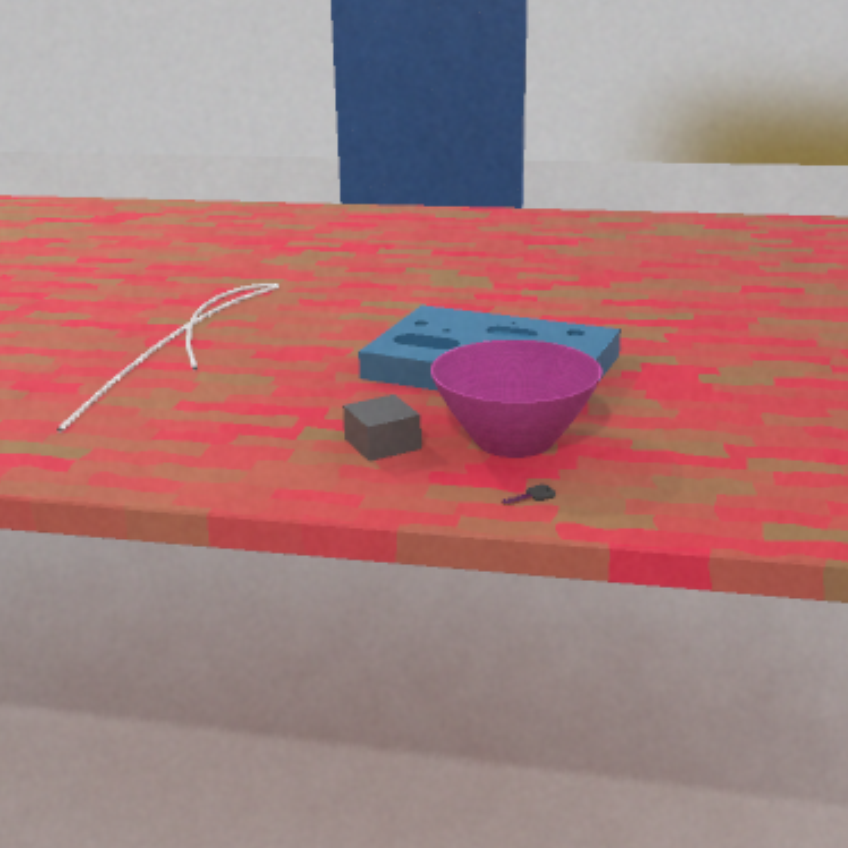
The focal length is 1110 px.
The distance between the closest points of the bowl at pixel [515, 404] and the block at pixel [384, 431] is 2.2 centimeters.
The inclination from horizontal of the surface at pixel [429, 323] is 2 deg.
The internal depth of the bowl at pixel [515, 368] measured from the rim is 5.6 centimeters.
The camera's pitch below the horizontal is 24 deg.
